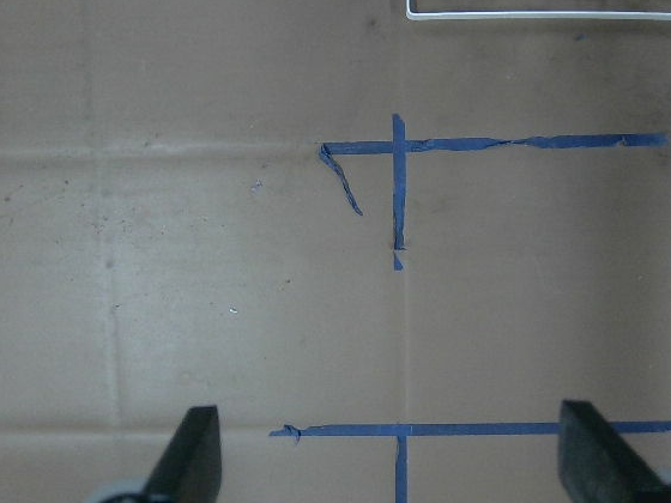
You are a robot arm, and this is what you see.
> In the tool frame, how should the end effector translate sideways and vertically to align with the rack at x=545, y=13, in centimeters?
You'd move 14.6 centimeters to the right and 18.5 centimeters up.
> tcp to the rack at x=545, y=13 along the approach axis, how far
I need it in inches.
11.9 inches forward.
